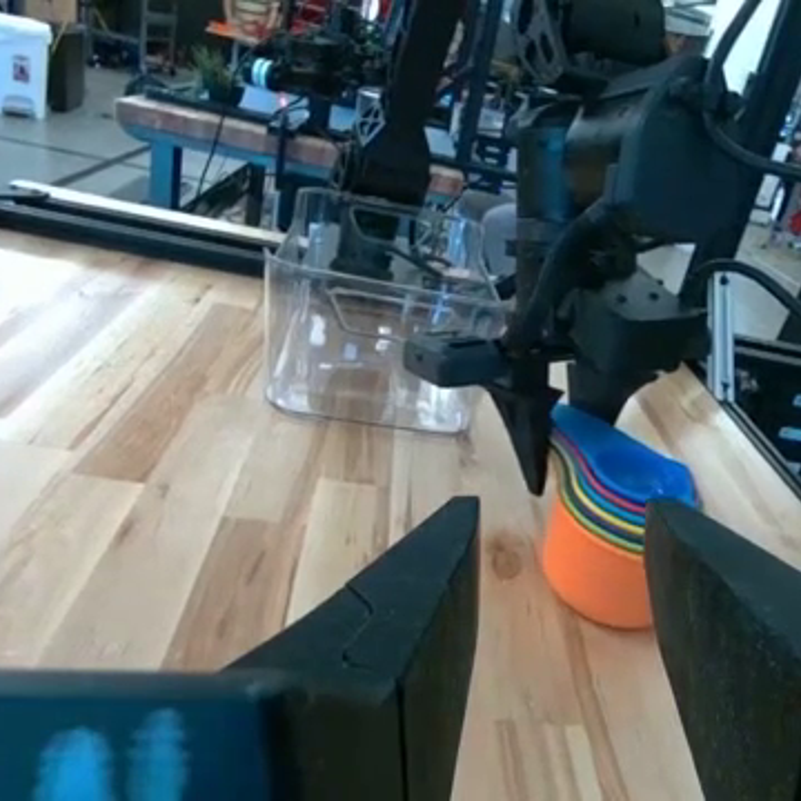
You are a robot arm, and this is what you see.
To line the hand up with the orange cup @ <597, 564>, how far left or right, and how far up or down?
Shift 3.5 cm right and 14.5 cm down.
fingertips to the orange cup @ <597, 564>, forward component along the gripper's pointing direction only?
The orange cup @ <597, 564>: 22.0 cm.
